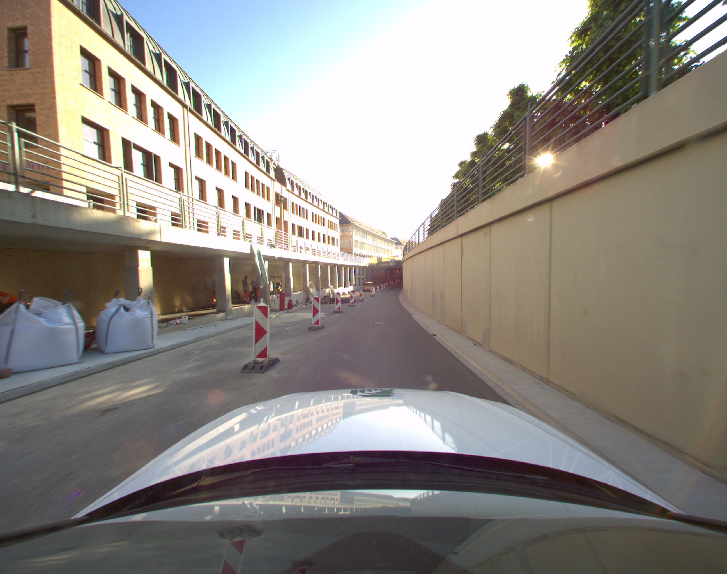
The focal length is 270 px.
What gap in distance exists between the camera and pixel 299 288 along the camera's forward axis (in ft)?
118

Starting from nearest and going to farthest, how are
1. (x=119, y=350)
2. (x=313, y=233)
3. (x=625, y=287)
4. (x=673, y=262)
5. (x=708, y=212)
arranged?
1. (x=708, y=212)
2. (x=673, y=262)
3. (x=625, y=287)
4. (x=119, y=350)
5. (x=313, y=233)

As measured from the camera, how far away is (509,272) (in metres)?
4.98

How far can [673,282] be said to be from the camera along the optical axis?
226 cm

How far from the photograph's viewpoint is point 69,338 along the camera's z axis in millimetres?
5084

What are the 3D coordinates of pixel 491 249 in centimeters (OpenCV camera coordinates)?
(259, -74, 574)

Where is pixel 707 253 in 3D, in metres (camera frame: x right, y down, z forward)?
(2.52, -0.24, 2.02)

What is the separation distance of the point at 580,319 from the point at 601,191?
1.45 metres

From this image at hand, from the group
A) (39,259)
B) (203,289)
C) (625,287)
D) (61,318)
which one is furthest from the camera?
(203,289)

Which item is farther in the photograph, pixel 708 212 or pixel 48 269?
pixel 48 269

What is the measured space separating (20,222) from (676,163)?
8797mm

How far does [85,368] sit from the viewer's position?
4.99m

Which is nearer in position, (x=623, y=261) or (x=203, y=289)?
(x=623, y=261)

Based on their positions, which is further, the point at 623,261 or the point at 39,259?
the point at 39,259

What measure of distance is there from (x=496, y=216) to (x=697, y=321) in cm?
357

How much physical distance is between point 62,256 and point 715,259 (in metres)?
14.7

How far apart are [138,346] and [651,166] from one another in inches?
360

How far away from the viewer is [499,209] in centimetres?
517

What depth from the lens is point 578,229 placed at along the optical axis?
10.8 ft

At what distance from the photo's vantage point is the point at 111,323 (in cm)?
601

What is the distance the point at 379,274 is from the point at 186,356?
240ft

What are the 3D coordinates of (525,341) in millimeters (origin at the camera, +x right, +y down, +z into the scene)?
(2590, 916, 4490)

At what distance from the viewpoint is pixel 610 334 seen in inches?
113
